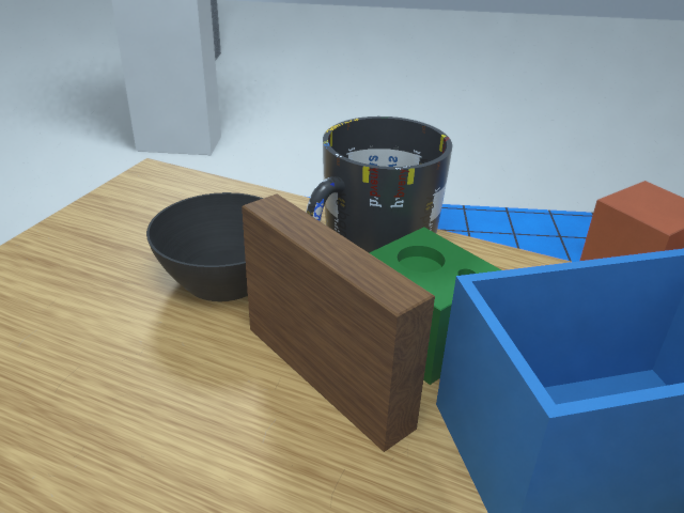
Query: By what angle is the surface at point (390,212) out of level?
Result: about 87 deg
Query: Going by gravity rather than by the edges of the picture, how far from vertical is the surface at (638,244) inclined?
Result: about 0 deg
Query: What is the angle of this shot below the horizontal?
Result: about 34 deg
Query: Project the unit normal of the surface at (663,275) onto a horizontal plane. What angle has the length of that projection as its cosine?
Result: about 0 deg
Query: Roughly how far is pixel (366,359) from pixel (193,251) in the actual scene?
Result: about 198 millimeters
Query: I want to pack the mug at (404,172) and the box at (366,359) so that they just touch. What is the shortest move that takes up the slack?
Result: about 25 millimeters
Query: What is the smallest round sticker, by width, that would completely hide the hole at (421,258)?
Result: about 28 millimeters
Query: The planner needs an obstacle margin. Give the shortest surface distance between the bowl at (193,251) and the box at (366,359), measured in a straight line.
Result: about 11 millimeters
